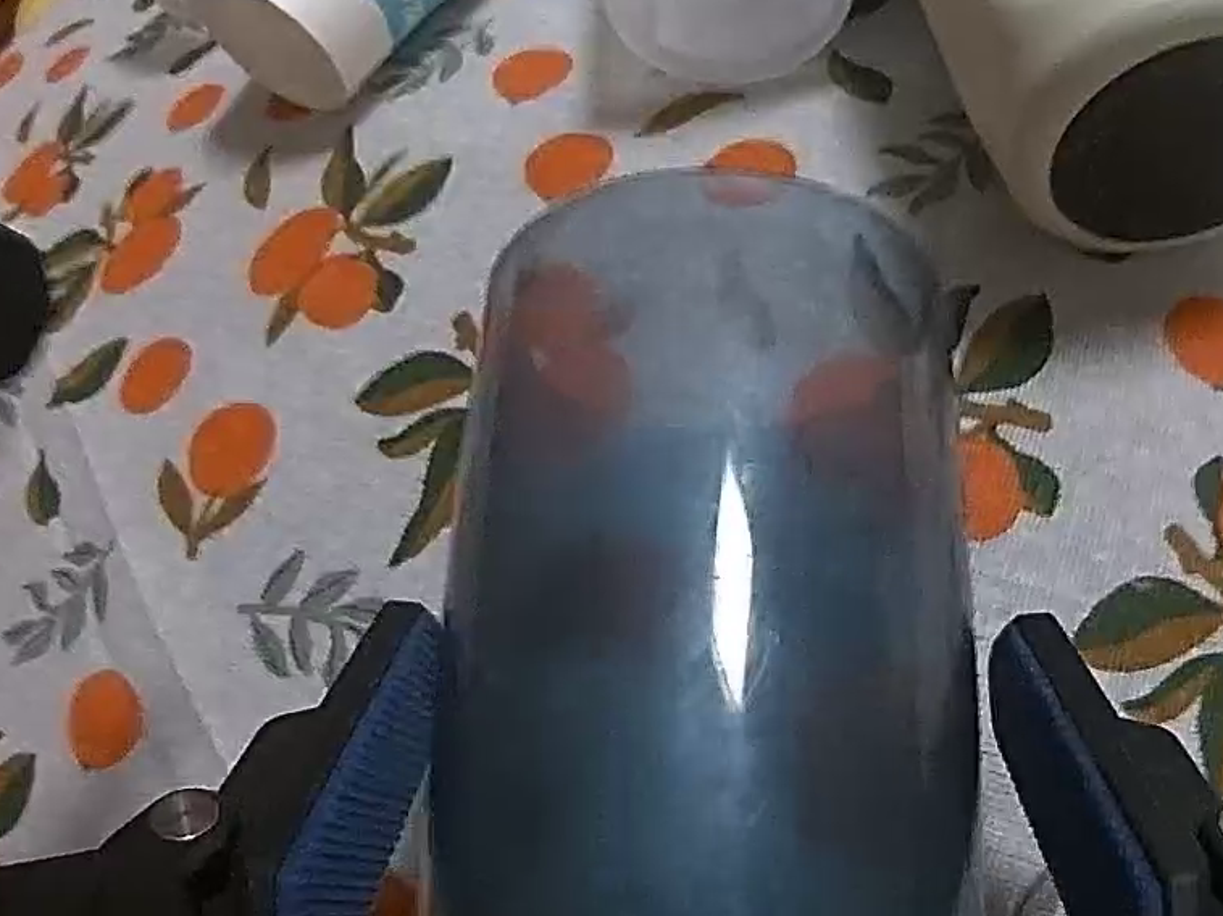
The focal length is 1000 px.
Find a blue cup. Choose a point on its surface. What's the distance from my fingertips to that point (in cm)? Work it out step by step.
Where the fingertips would meet: at (725, 638), depth ≈ 12.9 cm
Blue cup: at (704, 634), depth ≈ 8.8 cm
Forward = object depth - fingertip depth = 8.8 - 12.9 = -4.1 cm
Right of the fingertips ≈ -0.2 cm
Down from the fingertips ≈ -1.2 cm
Straight-line distance = √(forward² + right² + down²) = √((-4.1)² + (-0.2)² + (-1.2)²) = 4.3 cm
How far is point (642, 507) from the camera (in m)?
0.095
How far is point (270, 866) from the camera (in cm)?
6.9
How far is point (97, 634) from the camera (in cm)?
16.7
